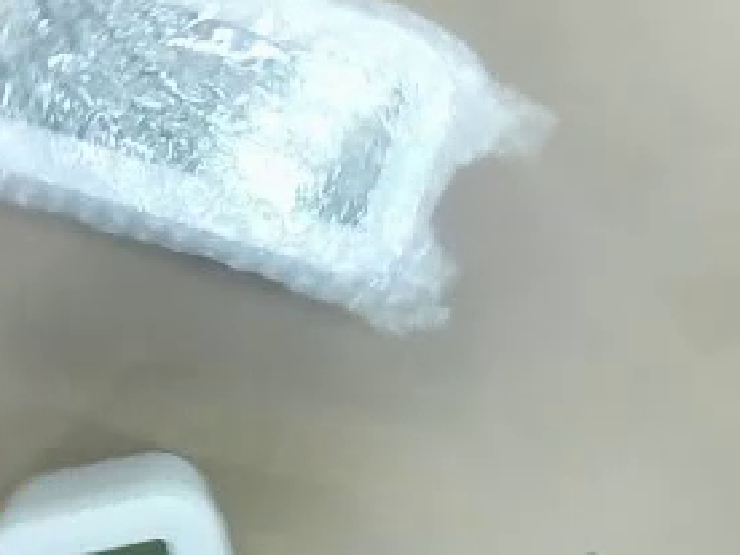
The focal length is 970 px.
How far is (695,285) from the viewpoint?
0.344 m

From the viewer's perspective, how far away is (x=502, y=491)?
1.090ft

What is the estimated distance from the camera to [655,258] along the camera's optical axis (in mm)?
338

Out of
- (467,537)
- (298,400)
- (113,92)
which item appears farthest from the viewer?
(467,537)

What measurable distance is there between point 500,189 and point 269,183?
99mm

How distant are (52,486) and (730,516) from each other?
10.08 inches

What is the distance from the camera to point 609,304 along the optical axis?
1.101 feet

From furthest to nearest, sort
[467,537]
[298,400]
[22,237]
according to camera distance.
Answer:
[467,537], [298,400], [22,237]

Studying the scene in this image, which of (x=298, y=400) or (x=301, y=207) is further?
(x=298, y=400)

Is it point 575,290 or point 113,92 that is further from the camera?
point 575,290

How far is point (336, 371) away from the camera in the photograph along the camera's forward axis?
0.313 m

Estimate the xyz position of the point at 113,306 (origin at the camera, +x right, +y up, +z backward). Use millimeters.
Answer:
(-79, -9, -293)

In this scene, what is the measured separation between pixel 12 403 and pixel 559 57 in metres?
0.214

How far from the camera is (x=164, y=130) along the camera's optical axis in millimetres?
244

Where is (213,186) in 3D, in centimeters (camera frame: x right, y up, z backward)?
(-4.0, 2.4, -24.8)

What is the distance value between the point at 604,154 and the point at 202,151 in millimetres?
150

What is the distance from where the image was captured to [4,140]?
233 millimetres

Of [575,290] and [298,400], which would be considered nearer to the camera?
[298,400]

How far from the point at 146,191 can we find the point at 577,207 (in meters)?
0.155

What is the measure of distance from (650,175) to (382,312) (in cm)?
12.4

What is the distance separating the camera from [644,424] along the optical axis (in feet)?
1.129

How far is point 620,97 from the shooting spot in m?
0.329

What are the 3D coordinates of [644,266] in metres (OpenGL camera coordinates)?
(0.098, 0.004, -0.338)
